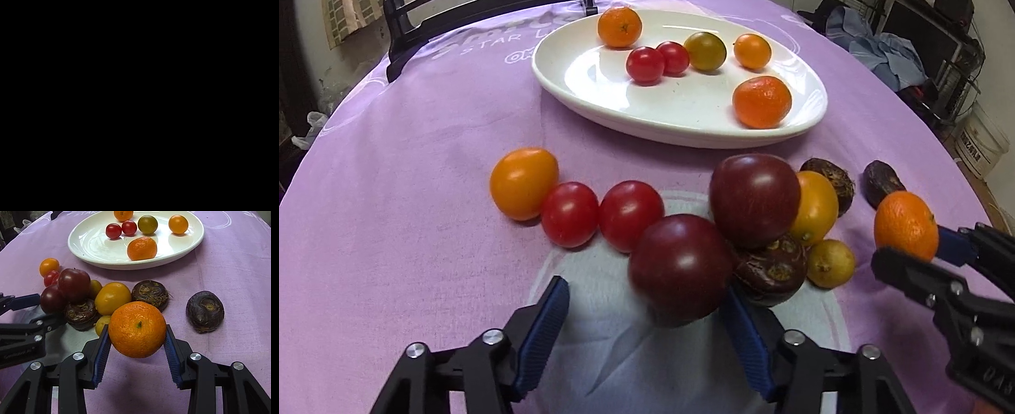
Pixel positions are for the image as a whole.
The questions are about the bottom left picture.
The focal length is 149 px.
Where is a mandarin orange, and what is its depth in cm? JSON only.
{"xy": [137, 329], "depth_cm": 9.7}
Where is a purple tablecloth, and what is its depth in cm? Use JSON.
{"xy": [245, 283], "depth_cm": 17.1}
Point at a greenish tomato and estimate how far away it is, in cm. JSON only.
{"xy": [148, 224], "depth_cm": 25.2}
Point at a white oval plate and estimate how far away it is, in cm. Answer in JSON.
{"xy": [88, 247], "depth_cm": 26.4}
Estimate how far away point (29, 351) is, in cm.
9.5
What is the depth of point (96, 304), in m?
0.155
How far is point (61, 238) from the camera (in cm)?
33.1
